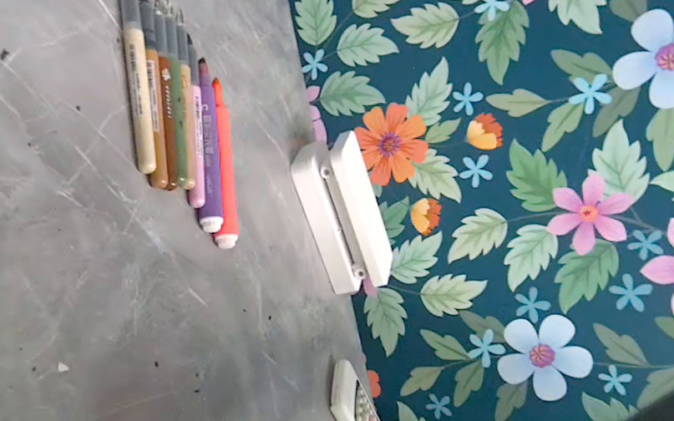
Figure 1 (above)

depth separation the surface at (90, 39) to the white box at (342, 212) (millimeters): 280
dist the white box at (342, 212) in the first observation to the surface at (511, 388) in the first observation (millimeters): 283
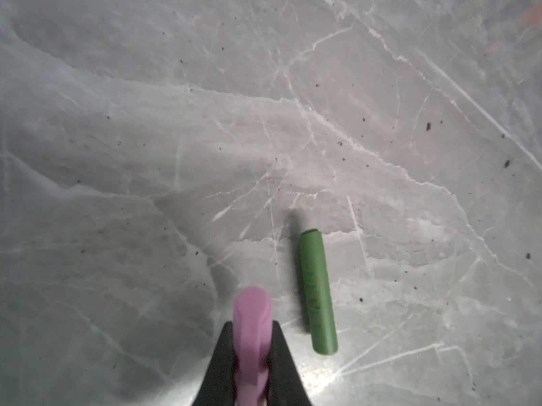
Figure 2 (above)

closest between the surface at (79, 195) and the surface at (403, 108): surface at (79, 195)
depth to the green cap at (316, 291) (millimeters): 117
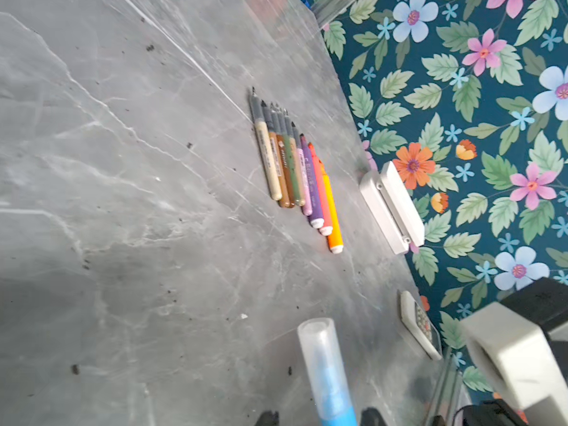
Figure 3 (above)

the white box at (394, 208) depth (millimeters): 536
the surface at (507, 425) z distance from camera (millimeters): 153
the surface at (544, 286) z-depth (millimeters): 123
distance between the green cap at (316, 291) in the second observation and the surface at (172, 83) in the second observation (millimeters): 127
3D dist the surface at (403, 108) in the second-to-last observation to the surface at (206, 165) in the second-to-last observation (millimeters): 156
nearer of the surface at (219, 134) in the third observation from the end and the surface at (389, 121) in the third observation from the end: surface at (219, 134) in the third observation from the end
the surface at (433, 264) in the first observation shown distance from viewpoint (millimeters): 697
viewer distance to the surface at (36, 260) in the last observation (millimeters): 163
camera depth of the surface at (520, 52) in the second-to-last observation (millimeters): 257
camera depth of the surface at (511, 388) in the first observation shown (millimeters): 672
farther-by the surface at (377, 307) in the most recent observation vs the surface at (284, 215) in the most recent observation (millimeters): 92
